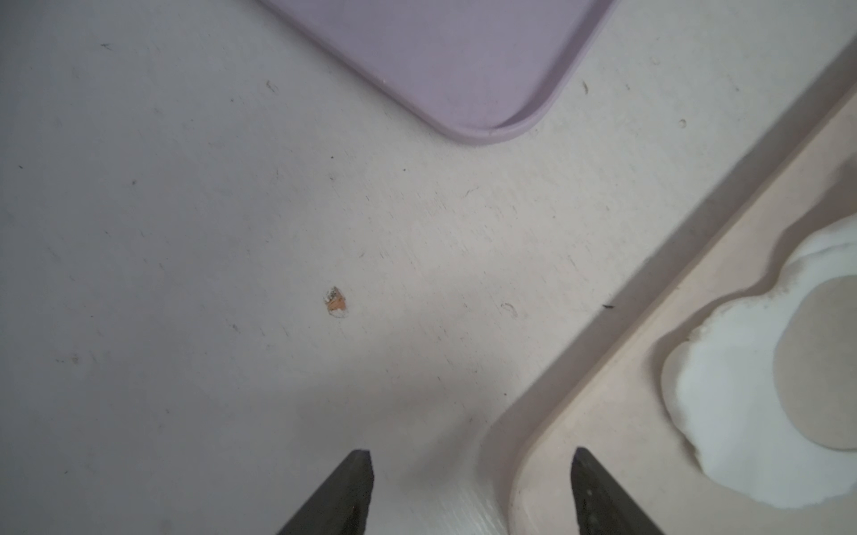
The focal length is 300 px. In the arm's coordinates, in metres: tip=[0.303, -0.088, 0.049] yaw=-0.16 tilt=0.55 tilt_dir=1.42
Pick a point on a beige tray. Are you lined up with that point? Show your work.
Beige tray: pixel (611, 417)
Spot straight below the gripper: (439, 407)
Gap right in the image ≈ 0.072 m
Gap up in the image ≈ -0.003 m
Image right, in the arm's axes = (cos(yaw), sin(yaw)) = (cos(-0.16), sin(-0.16)) = (0.987, -0.159)
Image up, in the arm's axes = (-sin(yaw), cos(yaw)) = (0.159, 0.987)
Move = gap right × image right + gap up × image up = 0.072 × (0.987, -0.159) + (-0.003) × (0.159, 0.987) = (0.071, -0.014) m
Target = tip + move = (0.303, -0.088) + (0.071, -0.014) = (0.374, -0.102) m
Length of the move = √(0.071² + (-0.014)²) = 0.072 m
Lined up (within 0.02 m)? 0.072 ≥ 0.02, so no
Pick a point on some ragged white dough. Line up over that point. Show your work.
Ragged white dough: pixel (757, 455)
Spot straight below the gripper: (439, 407)
Gap right in the image ≈ 0.133 m
Gap up in the image ≈ -0.019 m
Image right, in the arm's axes = (cos(yaw), sin(yaw)) = (cos(-0.16), sin(-0.16)) = (0.987, -0.159)
Image up, in the arm's axes = (-sin(yaw), cos(yaw)) = (0.159, 0.987)
Move = gap right × image right + gap up × image up = 0.133 × (0.987, -0.159) + (-0.019) × (0.159, 0.987) = (0.128, -0.040) m
Target = tip + move = (0.303, -0.088) + (0.128, -0.040) = (0.431, -0.128) m
Length of the move = √(0.128² + (-0.040)²) = 0.134 m
Lined up before the move (within 0.02 m)? 0.134 ≥ 0.02, so no
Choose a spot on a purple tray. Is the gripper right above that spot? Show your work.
Purple tray: pixel (474, 62)
Spot straight below the gripper: (439, 407)
Gap right in the image ≈ 0.017 m
Gap up in the image ≈ 0.140 m
Image right, in the arm's axes = (cos(yaw), sin(yaw)) = (cos(-0.16), sin(-0.16)) = (0.987, -0.159)
Image up, in the arm's axes = (-sin(yaw), cos(yaw)) = (0.159, 0.987)
Move = gap right × image right + gap up × image up = 0.017 × (0.987, -0.159) + 0.140 × (0.159, 0.987) = (0.039, 0.135) m
Target = tip + move = (0.303, -0.088) + (0.039, 0.135) = (0.342, 0.047) m
Length of the move = √(0.039² + 0.135²) = 0.141 m
Lined up (within 0.02 m)? 0.141 ≥ 0.02, so no
